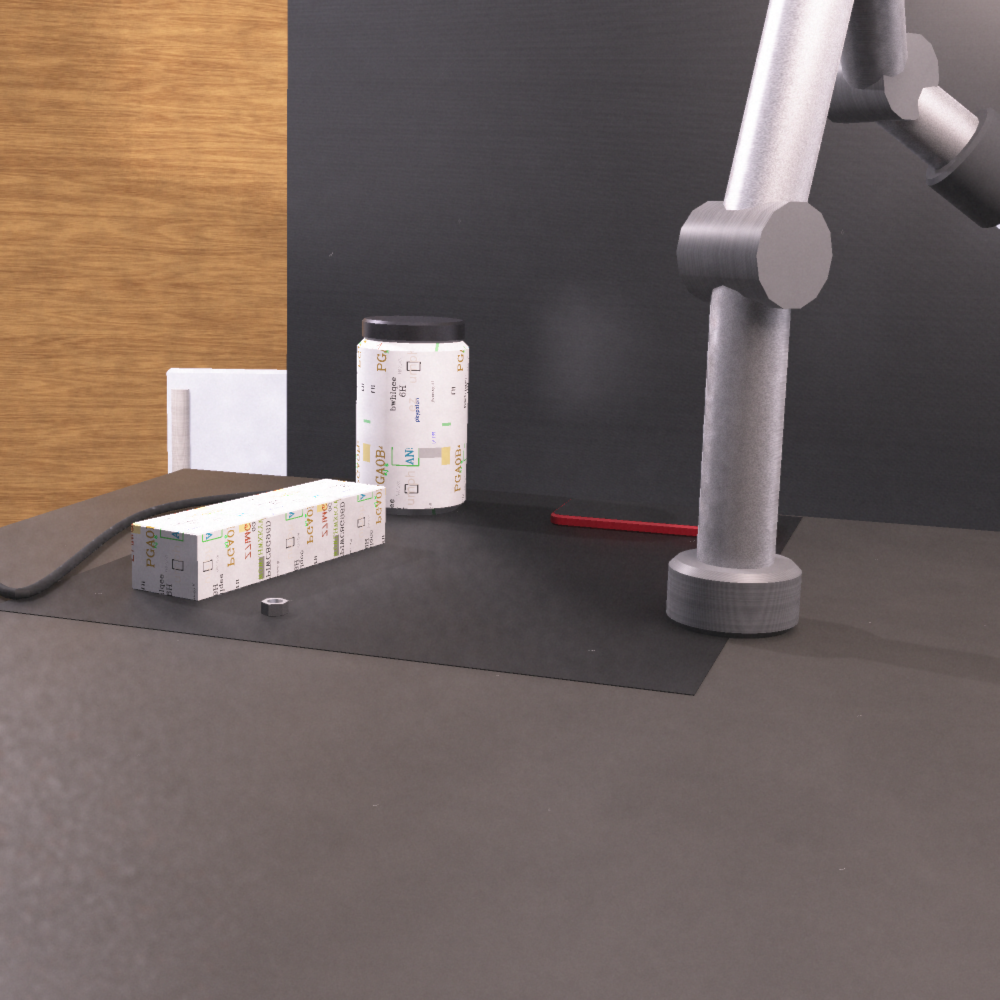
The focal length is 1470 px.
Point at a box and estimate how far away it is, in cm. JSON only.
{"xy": [255, 538], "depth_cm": 85.5}
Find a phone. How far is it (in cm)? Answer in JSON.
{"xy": [628, 517], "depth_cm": 104.7}
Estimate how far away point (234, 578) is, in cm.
84.2
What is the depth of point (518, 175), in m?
1.373
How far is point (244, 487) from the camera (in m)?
1.168
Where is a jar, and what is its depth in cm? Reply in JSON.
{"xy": [413, 412], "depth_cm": 105.3}
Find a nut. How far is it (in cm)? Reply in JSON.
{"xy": [274, 607], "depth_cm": 79.1}
